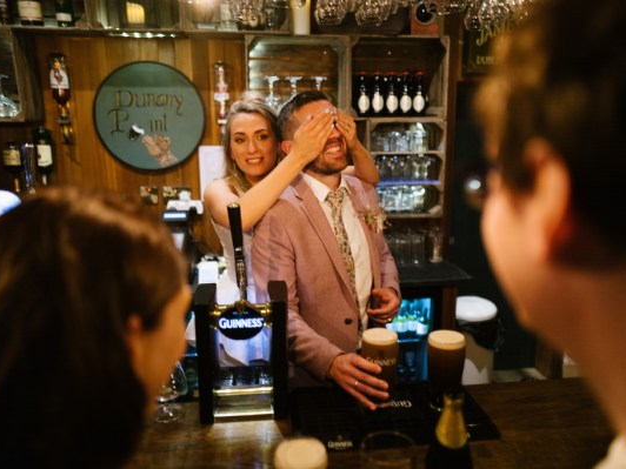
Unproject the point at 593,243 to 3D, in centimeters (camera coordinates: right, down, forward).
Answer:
(28, 1, 51)

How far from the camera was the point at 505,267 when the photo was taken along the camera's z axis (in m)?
0.61

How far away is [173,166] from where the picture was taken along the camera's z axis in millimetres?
3885

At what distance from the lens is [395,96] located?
12.3ft

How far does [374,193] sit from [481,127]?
2.06 m

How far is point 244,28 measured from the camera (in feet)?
11.4

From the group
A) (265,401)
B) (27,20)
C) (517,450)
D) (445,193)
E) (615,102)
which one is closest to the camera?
(615,102)

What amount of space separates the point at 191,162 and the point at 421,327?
2.07 meters

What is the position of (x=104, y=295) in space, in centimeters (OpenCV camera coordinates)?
(-25, 7, 63)

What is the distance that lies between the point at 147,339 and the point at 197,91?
3.37 meters

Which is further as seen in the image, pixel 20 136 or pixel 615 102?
pixel 20 136

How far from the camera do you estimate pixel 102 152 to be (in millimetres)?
3851

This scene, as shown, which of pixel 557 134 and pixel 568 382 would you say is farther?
pixel 568 382

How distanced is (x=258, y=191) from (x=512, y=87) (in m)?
1.72

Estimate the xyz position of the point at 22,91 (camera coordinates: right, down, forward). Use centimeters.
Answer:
(-189, -94, 346)

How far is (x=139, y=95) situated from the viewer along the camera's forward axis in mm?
3789

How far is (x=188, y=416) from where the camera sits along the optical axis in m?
1.59

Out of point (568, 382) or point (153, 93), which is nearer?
point (568, 382)

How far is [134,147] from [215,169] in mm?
605

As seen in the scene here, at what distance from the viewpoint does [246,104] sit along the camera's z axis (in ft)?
8.63

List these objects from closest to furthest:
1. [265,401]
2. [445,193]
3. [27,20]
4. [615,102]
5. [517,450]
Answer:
[615,102], [517,450], [265,401], [27,20], [445,193]

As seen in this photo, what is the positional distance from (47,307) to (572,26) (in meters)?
0.62

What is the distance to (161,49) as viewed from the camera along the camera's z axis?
373 centimetres
